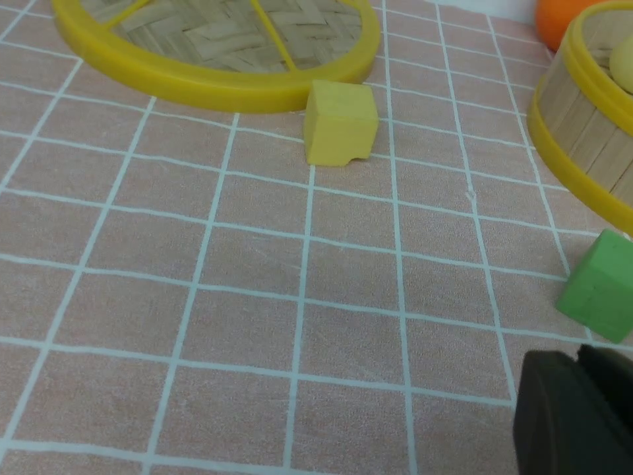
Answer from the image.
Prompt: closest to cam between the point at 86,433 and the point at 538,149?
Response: point at 86,433

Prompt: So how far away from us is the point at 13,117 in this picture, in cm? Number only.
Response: 34.2

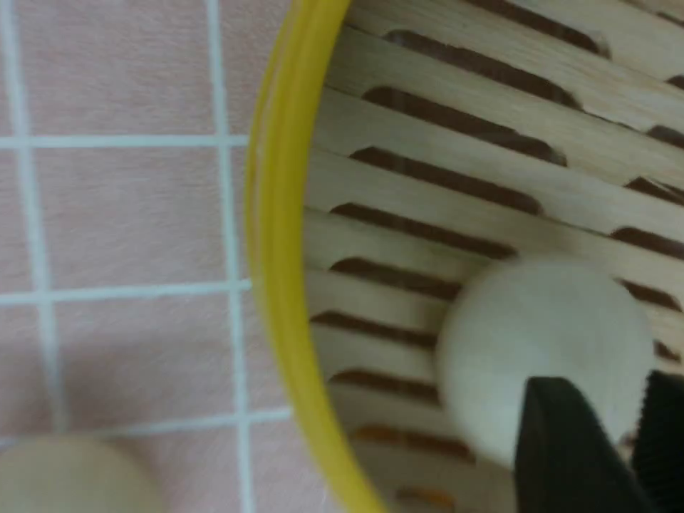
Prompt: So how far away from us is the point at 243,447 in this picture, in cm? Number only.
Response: 17.7

